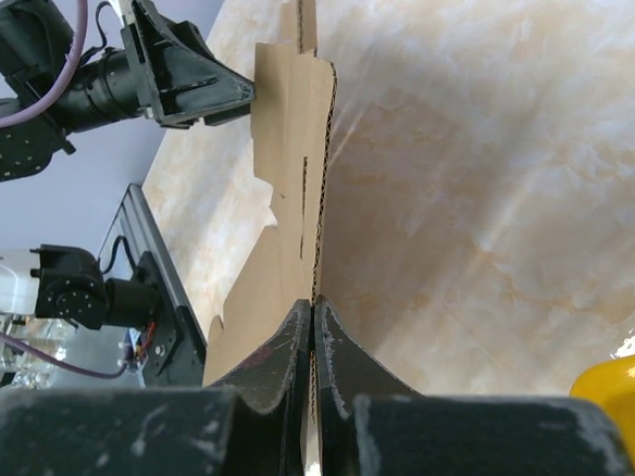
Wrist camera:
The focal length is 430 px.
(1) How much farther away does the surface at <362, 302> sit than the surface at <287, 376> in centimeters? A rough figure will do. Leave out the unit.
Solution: 24
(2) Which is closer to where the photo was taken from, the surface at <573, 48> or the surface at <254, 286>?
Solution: surface at <573, 48>
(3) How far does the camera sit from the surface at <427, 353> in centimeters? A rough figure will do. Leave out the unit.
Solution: 27
